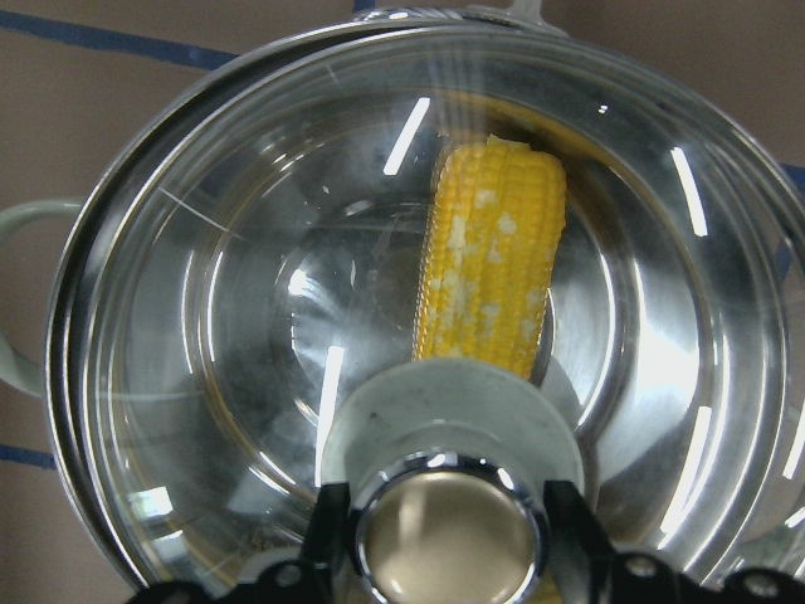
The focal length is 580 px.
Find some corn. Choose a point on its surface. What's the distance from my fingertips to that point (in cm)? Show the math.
Where the fingertips would meet: pixel (449, 516), depth ≈ 16.0 cm
Corn: pixel (496, 225), depth ≈ 21.2 cm
Forward = object depth - fingertip depth = 21.2 - 16.0 = 5.2 cm
Right of the fingertips ≈ 2.1 cm
Down from the fingertips ≈ -8.6 cm
Total distance = sqrt(forward^2 + right^2 + down^2) = sqrt(5.2^2 + 2.1^2 + (-8.6)^2) = 10.3 cm
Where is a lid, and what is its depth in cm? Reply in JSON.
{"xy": [242, 267], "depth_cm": 26.2}
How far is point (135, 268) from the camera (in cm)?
19.7
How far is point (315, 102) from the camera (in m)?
0.189
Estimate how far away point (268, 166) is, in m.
0.225
